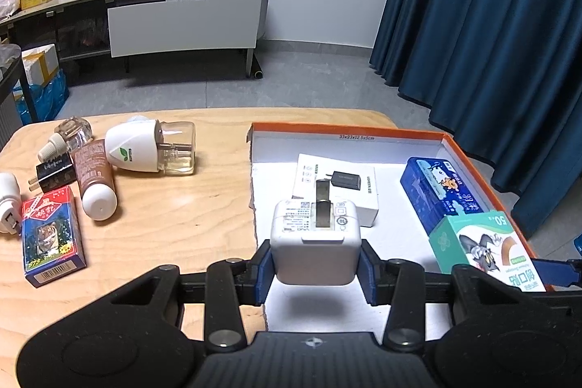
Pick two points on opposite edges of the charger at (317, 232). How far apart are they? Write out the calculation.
Physical size ≈ 3.7 cm
Opposite edges: (271, 232), (360, 232)
Apparent size = 360 − 271 = 89 px
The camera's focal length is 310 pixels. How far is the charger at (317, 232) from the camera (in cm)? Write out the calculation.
Depth = focal length × physical size ÷ apparent size = 310 × 3.7 ÷ 89 = 12.9 cm
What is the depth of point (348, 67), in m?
1.624
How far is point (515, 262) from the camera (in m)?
0.181
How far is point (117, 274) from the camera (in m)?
0.190
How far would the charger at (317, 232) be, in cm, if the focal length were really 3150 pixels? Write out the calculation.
Depth = focal length × physical size ÷ apparent size = 3150 × 3.7 ÷ 89 = 131.0 cm
